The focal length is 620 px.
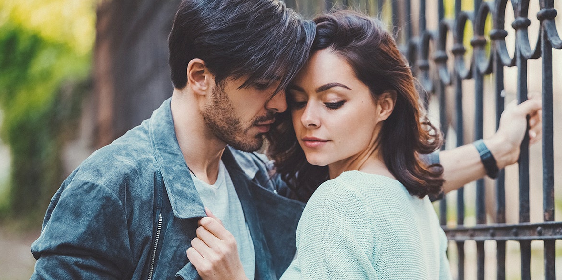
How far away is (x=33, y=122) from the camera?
11799 millimetres

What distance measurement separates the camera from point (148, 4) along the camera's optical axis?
6.30 meters

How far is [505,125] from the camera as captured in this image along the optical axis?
8.69ft

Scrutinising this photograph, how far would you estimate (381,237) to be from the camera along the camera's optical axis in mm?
2020

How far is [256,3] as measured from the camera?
8.14 ft

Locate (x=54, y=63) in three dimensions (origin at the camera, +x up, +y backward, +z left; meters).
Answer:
(1.34, -10.82, 3.95)

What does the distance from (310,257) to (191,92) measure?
3.05ft

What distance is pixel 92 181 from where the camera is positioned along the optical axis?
207 centimetres

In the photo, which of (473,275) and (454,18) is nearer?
(454,18)

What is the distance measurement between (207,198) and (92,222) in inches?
22.3

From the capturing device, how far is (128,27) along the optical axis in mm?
7885

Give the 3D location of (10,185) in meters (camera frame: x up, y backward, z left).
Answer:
(-0.94, -12.74, 5.56)

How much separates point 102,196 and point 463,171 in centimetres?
161

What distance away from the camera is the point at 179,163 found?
233cm

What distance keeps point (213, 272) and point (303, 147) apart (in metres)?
0.60

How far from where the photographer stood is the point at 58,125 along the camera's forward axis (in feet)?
38.5

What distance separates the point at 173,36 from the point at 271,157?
0.69 metres

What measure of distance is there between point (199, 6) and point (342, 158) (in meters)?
0.84

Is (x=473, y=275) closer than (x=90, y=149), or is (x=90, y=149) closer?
(x=473, y=275)

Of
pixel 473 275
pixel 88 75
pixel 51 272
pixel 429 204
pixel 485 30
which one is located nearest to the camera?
pixel 51 272

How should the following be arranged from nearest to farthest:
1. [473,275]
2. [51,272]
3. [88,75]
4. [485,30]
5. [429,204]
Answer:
[51,272] < [429,204] < [485,30] < [473,275] < [88,75]

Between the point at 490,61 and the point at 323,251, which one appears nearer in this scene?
the point at 323,251

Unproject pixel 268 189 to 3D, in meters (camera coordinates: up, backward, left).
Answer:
(-0.22, -2.80, 0.06)
